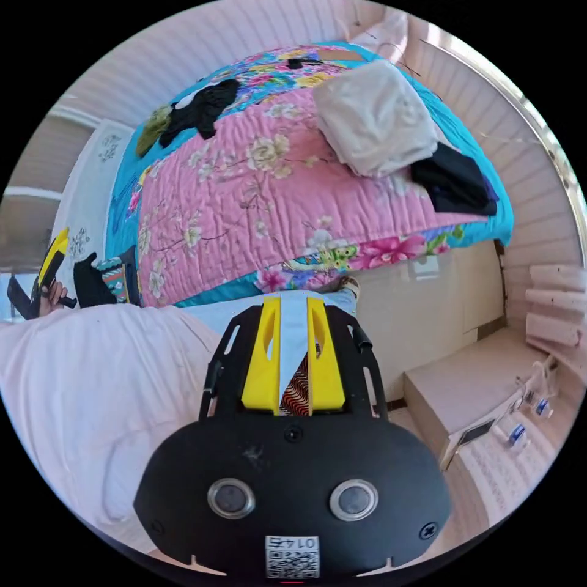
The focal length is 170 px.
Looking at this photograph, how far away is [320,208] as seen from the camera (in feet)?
1.376

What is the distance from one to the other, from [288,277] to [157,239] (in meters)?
0.586

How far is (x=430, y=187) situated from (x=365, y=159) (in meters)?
0.226

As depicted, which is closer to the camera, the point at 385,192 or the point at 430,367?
the point at 385,192

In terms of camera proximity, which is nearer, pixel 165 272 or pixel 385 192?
pixel 385 192

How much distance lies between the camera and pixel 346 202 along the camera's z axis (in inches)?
15.84

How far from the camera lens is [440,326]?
0.805 meters

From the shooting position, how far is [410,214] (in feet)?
1.221

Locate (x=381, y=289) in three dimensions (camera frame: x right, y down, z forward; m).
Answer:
(0.473, -0.057, 0.862)

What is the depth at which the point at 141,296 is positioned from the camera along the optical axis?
0.616 meters

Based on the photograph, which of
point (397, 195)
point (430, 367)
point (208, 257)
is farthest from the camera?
point (430, 367)

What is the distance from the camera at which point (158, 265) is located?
1.817ft

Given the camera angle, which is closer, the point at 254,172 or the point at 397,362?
the point at 254,172

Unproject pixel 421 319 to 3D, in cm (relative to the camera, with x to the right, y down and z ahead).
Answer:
(73.1, 11.2, 82.8)

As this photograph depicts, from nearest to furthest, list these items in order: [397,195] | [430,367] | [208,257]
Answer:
[397,195], [208,257], [430,367]

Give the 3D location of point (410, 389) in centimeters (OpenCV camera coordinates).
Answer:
(66.4, 50.9, 77.3)

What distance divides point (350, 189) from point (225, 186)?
0.405m

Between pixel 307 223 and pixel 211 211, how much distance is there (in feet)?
1.087

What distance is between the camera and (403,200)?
36.9 centimetres

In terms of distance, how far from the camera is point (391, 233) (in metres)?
0.398

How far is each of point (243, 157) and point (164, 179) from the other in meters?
0.437

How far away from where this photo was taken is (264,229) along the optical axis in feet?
1.510

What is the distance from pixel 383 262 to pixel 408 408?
939 millimetres
